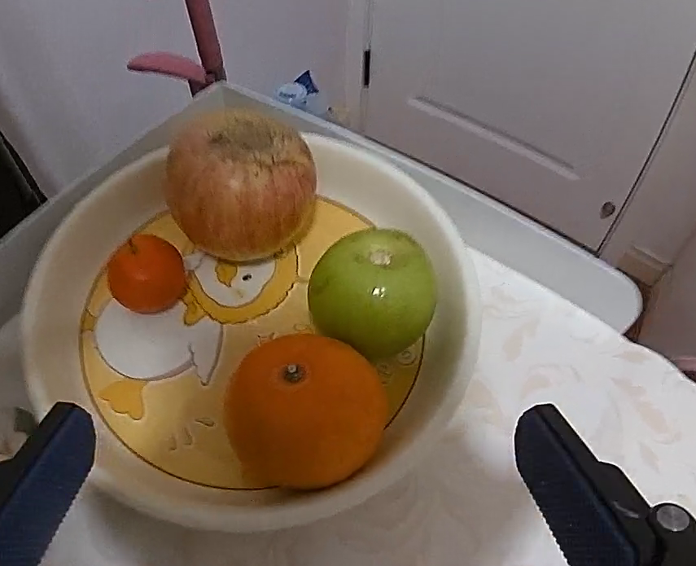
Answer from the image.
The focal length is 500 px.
**What's the camera depth reading for the spot at pixel [54, 382]?
a. 31.3 cm
b. 17.8 cm**
b.

**Let me know the depth of the green apple @ [373, 292].
a. 13.1 cm
b. 18.5 cm**
b.

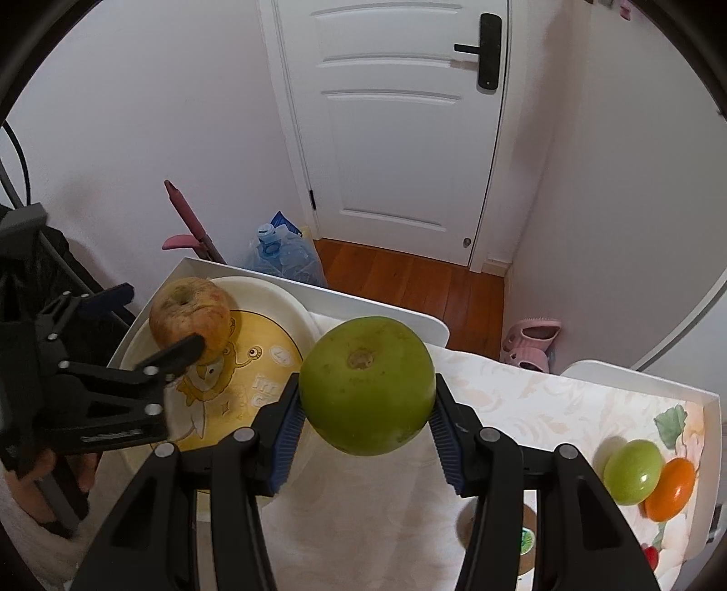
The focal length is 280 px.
**What's the camera depth reading for the green apple @ [367, 386]?
a. 1.7 cm
b. 7.8 cm
c. 4.7 cm
d. 2.9 cm**
b.

**Let me know the depth of the spot at pixel [562, 317].
a. 165.7 cm
b. 76.8 cm
c. 52.3 cm
d. 112.8 cm**
c.

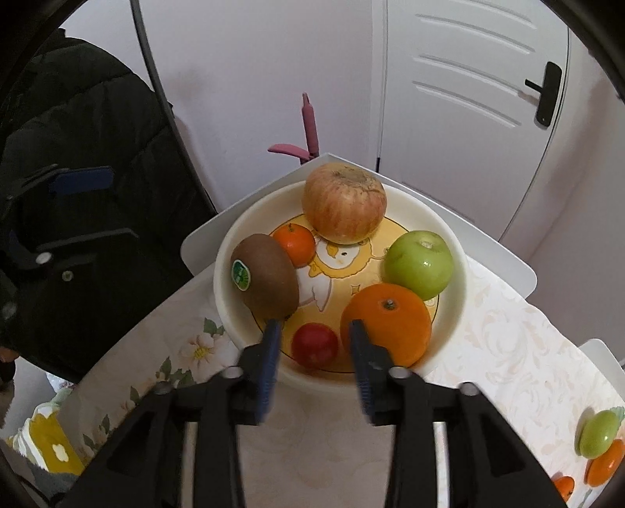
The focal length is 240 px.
**What's the camera depth reading for the kiwi @ [268, 279]?
a. 23.5 cm
b. 15.0 cm**
b.

**Let me know the depth of the green apple @ [420, 264].
a. 27.2 cm
b. 14.7 cm
c. 50.2 cm
d. 92.6 cm**
b.

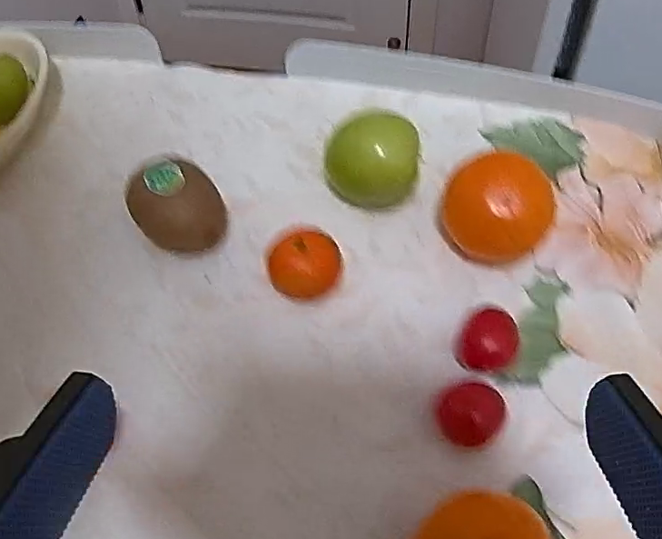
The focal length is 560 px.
**What's the camera depth reading for the spot at pixel [642, 166]?
a. 32.2 cm
b. 9.3 cm
c. 17.3 cm
d. 60.0 cm**
a.

**Let me know the depth of the spot at pixel [121, 375].
a. 43.5 cm
b. 27.1 cm**
b.

